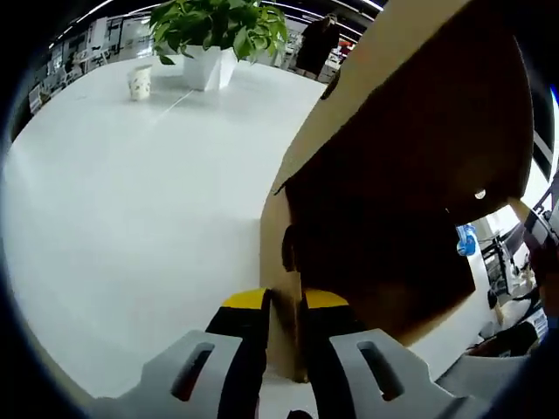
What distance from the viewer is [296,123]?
0.386 metres

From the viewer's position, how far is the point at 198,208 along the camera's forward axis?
7.53 inches

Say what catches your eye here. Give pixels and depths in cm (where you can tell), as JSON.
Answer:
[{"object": "white table", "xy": [131, 227], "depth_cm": 14.7}, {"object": "brown cardboard shoe box", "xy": [410, 132]}, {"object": "paper cup", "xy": [141, 82]}]

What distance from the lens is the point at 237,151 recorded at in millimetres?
266

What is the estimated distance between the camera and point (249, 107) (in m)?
0.368

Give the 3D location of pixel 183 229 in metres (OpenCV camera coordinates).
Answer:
(-0.107, 0.022, 0.171)

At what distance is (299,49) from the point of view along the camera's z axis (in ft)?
6.185

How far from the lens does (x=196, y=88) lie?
0.359m

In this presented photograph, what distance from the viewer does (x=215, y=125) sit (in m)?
0.292

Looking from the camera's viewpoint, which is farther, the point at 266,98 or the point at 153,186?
the point at 266,98

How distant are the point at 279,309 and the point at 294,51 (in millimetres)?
3076

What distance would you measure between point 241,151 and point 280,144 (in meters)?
0.078

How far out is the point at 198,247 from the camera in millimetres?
166

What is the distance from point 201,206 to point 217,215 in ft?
0.075

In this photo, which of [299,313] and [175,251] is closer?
[299,313]

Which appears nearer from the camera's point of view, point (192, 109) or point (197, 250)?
point (197, 250)

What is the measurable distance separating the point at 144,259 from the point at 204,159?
15.8 centimetres

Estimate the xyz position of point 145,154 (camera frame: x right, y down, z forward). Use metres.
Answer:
(-0.208, -0.080, 0.205)
